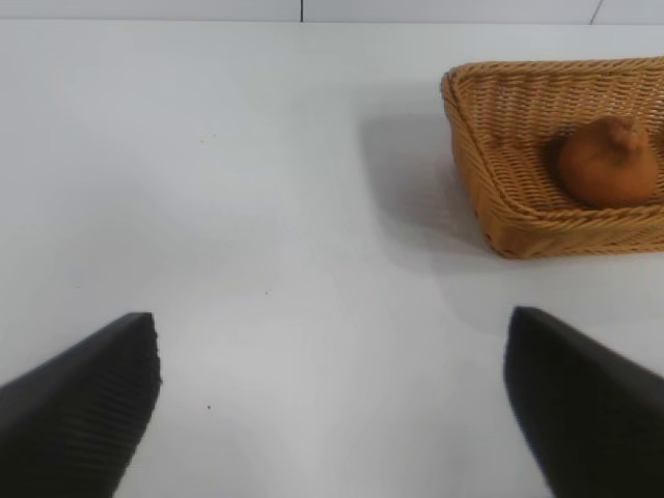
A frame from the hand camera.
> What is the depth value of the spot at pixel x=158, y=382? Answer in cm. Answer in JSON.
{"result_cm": 11.3}
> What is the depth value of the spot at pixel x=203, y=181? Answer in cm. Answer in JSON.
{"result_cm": 49.7}
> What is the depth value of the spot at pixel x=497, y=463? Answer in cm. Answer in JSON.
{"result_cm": 35.6}
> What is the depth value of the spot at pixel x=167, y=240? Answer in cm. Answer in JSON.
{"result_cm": 45.2}
